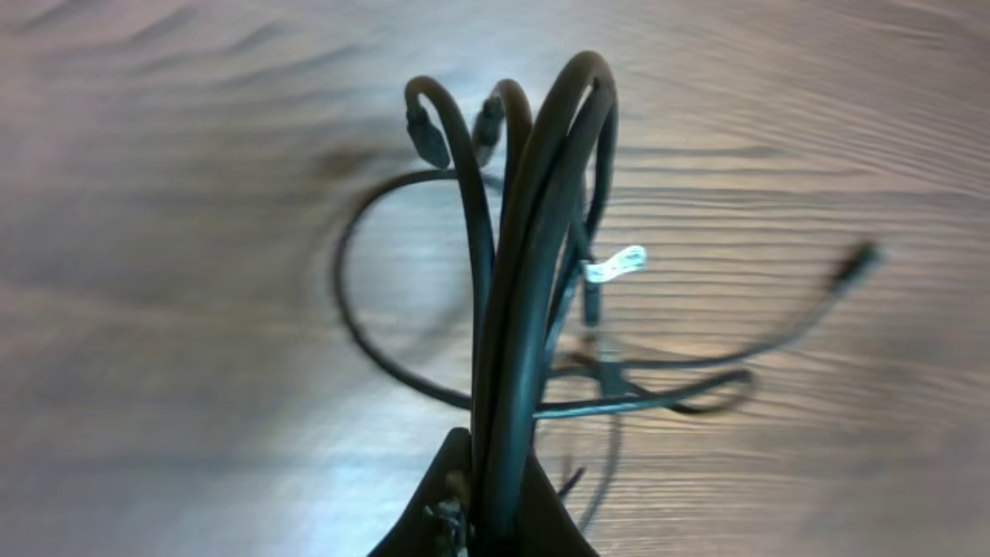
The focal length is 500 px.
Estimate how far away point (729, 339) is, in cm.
30.5
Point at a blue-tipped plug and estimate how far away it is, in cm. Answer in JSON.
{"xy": [424, 133], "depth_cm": 22.4}
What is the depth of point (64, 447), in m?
0.213
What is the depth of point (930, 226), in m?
0.337
